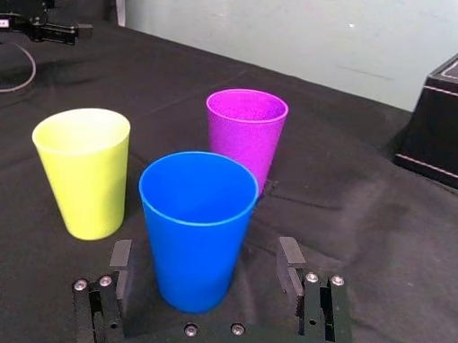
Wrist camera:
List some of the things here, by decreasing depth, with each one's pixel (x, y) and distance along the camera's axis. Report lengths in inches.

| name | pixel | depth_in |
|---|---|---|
| purple cup | [245, 127] | 10.0 |
| blue cup | [198, 206] | 9.4 |
| yellow cup | [83, 153] | 8.2 |

